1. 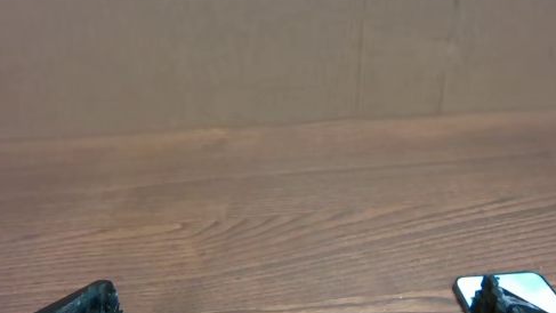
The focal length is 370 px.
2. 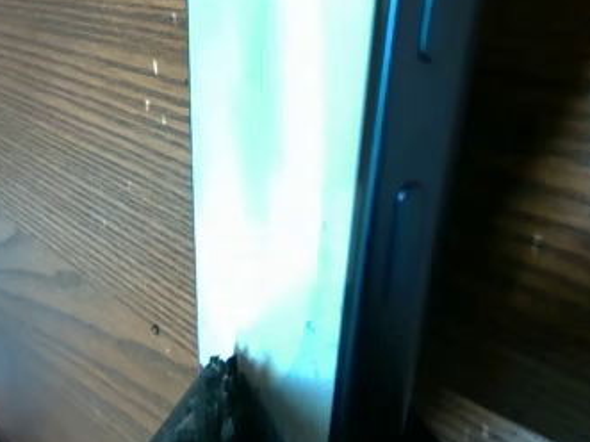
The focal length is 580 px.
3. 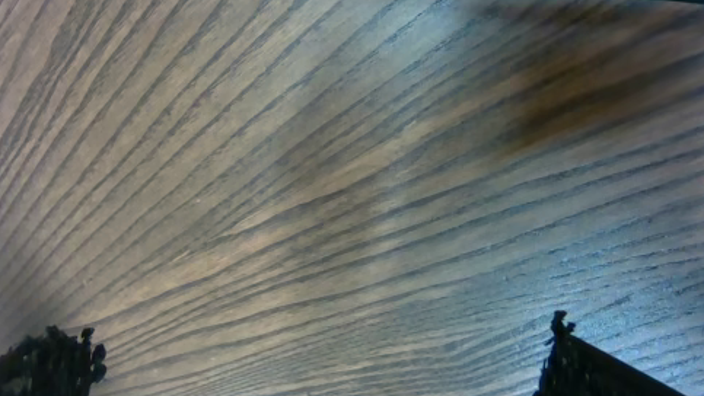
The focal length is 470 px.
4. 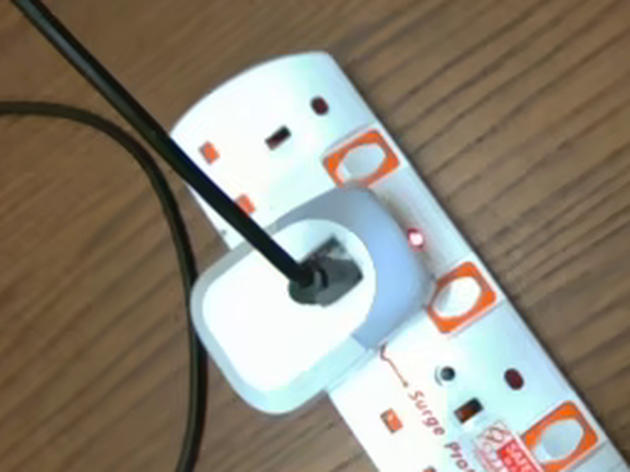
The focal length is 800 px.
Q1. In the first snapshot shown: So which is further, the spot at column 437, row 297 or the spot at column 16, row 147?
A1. Depth comparison of the spot at column 437, row 297 and the spot at column 16, row 147: the farther is the spot at column 16, row 147.

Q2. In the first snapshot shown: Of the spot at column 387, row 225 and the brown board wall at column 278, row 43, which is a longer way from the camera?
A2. Measured from the camera, the farther of the spot at column 387, row 225 and the brown board wall at column 278, row 43 is the brown board wall at column 278, row 43.

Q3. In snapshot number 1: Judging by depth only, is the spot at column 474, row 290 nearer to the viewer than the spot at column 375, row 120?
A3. Yes

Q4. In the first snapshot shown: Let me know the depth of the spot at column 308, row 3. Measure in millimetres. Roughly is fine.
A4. The spot at column 308, row 3 appears at a camera distance of 550 millimetres.

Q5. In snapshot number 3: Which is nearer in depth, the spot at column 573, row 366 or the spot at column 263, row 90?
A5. Of the two, the spot at column 573, row 366 and the spot at column 263, row 90, the one nearest the camera is the spot at column 573, row 366.

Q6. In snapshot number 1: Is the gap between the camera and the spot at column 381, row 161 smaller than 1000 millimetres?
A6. Yes

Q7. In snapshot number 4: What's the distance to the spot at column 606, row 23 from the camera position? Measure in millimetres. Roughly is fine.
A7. From where the picture was taken, the spot at column 606, row 23 is about 268 millimetres away.

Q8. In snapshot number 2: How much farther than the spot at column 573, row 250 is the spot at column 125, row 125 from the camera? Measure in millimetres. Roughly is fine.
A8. Seen from the camera, the spot at column 125, row 125 lies further off than the spot at column 573, row 250 by about 71 millimetres.

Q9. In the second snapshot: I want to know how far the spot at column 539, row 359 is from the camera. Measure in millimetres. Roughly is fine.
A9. In camera coordinates, the spot at column 539, row 359 has a depth of 85 millimetres.

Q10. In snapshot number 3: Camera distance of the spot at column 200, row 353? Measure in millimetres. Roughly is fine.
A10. By my estimate, the spot at column 200, row 353 is 217 millimetres from the camera.

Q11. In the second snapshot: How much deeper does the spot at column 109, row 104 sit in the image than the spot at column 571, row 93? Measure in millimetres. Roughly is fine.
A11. Relative to the spot at column 571, row 93, the spot at column 109, row 104 is further back by 80 millimetres.

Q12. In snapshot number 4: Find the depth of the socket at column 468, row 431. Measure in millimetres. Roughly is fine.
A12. The estimated depth of the socket at column 468, row 431 from the camera is 241 millimetres.

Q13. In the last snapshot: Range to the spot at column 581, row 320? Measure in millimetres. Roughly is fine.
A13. Relative to the camera, the spot at column 581, row 320 sits at a depth of 260 millimetres.

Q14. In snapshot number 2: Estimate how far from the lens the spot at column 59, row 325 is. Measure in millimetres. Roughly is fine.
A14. The spot at column 59, row 325 is at a depth of 234 millimetres.

